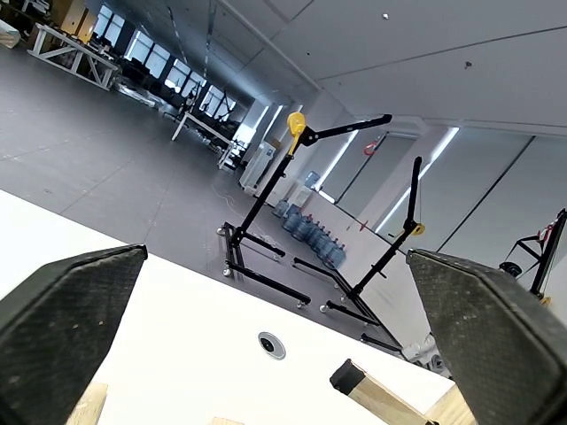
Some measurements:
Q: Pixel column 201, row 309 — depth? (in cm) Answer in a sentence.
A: From the viewpoint of this photo, pixel column 201, row 309 is 44 cm away.
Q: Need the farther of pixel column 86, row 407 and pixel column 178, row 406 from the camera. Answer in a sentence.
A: Comparing pixel column 178, row 406 and pixel column 86, row 407, the more distant object is pixel column 178, row 406.
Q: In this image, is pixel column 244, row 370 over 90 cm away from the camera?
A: No
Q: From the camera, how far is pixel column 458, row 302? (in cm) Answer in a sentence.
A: In camera coordinates, pixel column 458, row 302 has a depth of 7 cm.
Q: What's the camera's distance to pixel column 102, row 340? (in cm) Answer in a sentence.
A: Pixel column 102, row 340 is at a depth of 7 cm.
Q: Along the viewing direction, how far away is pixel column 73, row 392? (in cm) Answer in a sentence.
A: The z-distance from the camera to pixel column 73, row 392 is 6 cm.
